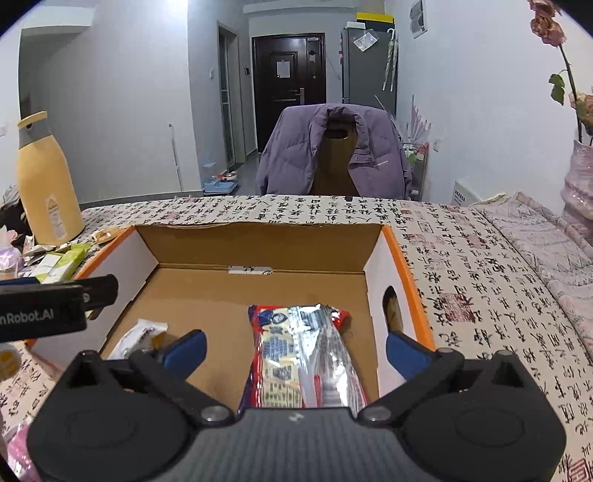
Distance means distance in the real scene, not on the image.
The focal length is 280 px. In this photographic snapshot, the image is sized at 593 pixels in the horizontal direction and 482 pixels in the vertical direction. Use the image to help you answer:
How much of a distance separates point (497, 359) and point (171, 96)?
9.523 feet

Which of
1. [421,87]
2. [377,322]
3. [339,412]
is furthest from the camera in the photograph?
[421,87]

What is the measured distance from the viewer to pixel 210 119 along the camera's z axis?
2.639 m

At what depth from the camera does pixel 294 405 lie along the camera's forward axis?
6.38 inches

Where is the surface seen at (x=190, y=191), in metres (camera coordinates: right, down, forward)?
(-1.111, -0.795, 2.647)

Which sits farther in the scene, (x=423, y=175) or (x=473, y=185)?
(x=423, y=175)

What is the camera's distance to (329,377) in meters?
0.182

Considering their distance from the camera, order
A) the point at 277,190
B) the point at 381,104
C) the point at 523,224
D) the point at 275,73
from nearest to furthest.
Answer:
the point at 523,224 < the point at 277,190 < the point at 381,104 < the point at 275,73

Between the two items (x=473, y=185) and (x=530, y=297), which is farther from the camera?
(x=473, y=185)

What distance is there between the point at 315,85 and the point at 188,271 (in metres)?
4.521

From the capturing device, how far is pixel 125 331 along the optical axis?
0.260 meters

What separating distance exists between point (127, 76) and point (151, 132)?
0.733m

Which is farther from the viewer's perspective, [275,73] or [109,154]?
[275,73]

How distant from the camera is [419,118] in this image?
173.6 cm

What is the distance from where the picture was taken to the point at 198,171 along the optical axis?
2.522 m

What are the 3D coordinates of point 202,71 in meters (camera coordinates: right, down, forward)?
(-0.980, -2.028, 2.193)

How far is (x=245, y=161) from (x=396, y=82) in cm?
247.5

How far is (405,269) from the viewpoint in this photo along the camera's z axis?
0.223 metres

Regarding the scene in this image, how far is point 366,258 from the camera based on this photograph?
1.057ft

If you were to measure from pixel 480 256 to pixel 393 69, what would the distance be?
2752 millimetres

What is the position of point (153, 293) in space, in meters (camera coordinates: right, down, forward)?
(-0.181, 0.032, 0.313)

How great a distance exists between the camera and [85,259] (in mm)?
390

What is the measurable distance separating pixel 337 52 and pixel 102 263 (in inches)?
184.75
